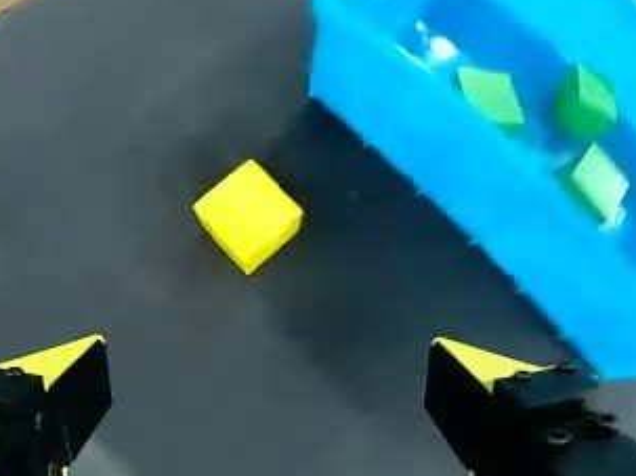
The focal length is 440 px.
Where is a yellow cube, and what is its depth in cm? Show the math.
Pixel: (246, 217)
Opposite edges: (219, 245), (278, 186)
Apparent span = √((278 − 219)² + (245 − 186)²) = 83 px
True span ≈ 3.2 cm
Depth = focal length × true span / apparent span = 440 × 3.2 / 83 = 17.0 cm
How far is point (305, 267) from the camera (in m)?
0.19
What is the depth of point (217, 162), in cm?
20.9
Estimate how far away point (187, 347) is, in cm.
17.6
